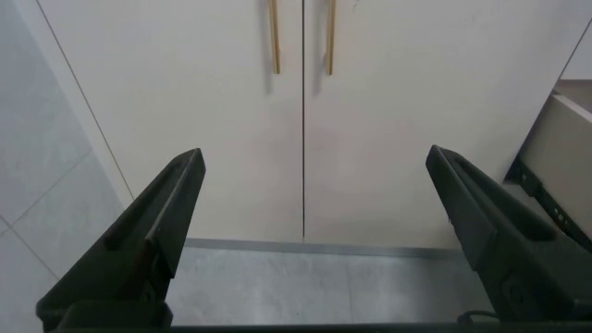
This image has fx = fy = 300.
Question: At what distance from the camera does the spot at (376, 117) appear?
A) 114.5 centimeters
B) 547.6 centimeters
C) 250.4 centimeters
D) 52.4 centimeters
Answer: D) 52.4 centimeters

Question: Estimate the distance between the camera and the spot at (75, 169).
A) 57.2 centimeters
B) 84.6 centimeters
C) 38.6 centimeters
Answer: A) 57.2 centimeters

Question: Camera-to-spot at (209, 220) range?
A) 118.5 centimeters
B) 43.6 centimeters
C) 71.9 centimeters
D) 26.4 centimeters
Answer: C) 71.9 centimeters

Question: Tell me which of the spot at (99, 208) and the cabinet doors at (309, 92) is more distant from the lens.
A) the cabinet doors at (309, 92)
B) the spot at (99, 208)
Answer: B) the spot at (99, 208)

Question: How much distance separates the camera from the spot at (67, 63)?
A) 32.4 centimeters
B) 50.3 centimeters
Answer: B) 50.3 centimeters

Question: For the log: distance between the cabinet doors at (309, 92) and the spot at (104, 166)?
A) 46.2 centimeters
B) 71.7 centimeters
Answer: A) 46.2 centimeters

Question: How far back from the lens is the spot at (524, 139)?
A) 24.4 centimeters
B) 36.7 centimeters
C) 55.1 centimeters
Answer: C) 55.1 centimeters

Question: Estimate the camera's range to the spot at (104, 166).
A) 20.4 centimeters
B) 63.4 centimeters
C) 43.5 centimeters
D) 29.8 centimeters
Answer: B) 63.4 centimeters

